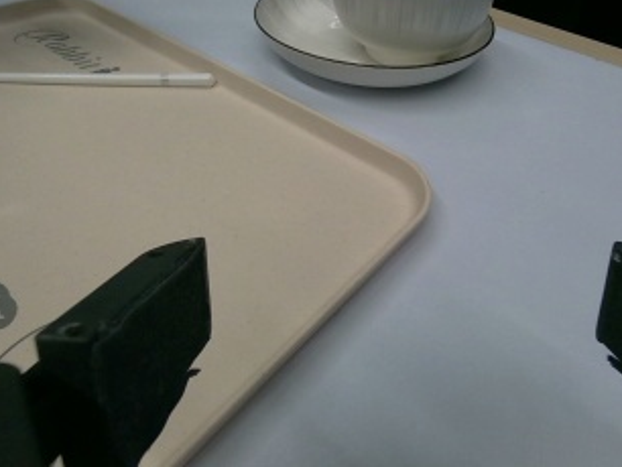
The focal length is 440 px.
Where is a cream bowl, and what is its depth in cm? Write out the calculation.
Location: (411, 19)
Endpoints: (340, 22), (484, 22)
Size in the image = 484 - 340 = 144 px
Actual size ≈ 9.7 cm
Depth = focal length × actual size / size in the image = 440 × 9.7 / 144 = 29.6 cm
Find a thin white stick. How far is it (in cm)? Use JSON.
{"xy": [190, 80], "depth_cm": 29.5}
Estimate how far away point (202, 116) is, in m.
0.274
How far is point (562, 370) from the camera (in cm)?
17.4
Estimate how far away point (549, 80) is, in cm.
32.9
